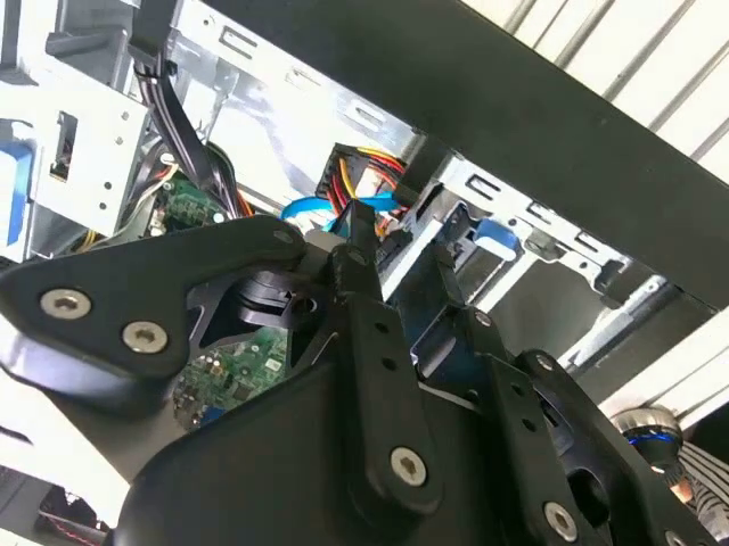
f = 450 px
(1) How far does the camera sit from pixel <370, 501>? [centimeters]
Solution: 6.1
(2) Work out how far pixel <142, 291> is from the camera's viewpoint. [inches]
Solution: 3.1
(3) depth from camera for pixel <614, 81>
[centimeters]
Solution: 29.3
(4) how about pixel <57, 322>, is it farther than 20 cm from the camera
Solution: No.
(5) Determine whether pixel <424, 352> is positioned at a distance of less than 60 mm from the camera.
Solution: No.
